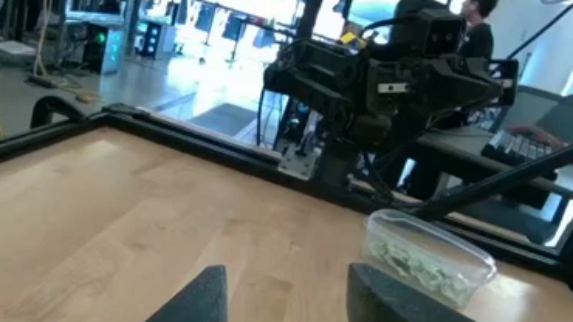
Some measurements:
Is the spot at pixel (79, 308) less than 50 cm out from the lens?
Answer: Yes.
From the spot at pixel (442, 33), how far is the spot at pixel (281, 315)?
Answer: Approximately 38.0 cm.
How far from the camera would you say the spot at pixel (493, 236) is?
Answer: Approximately 80.4 cm.
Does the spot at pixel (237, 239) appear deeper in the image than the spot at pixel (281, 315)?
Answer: Yes.
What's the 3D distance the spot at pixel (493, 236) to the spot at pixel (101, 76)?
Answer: Approximately 356.4 cm.
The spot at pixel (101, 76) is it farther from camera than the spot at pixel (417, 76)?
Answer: Yes.
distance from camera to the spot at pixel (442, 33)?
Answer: Approximately 61.0 cm.
